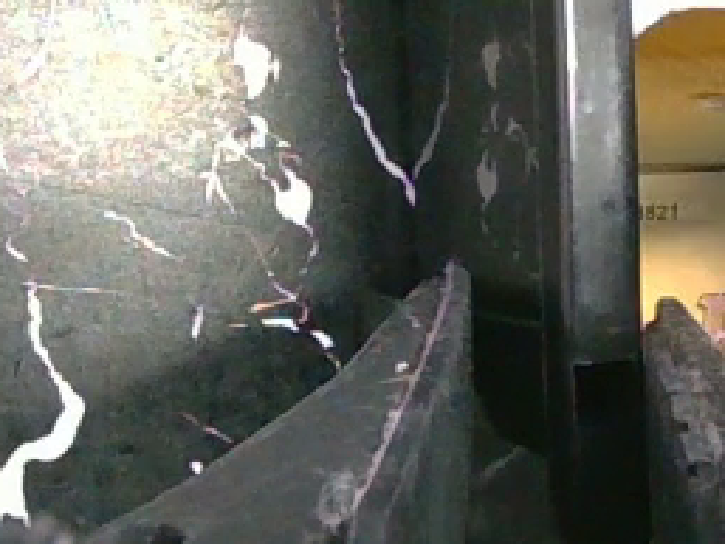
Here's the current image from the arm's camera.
From the viewpoint of this photo, point x=523, y=472 is 0.146 meters away.
The 3D distance between point x=100, y=350 and point x=523, y=472 comes to 0.073 meters.
The distance from point x=80, y=359 to point x=272, y=9 is 0.060 meters.
Point x=272, y=9 lies at roughly 0.194 meters from the camera.
The image puts point x=100, y=350 at a depth of 0.189 meters.
Point x=263, y=421 has a depth from the camera of 0.197 meters.
As far as I can tell, point x=80, y=359 is 0.188 meters from the camera.
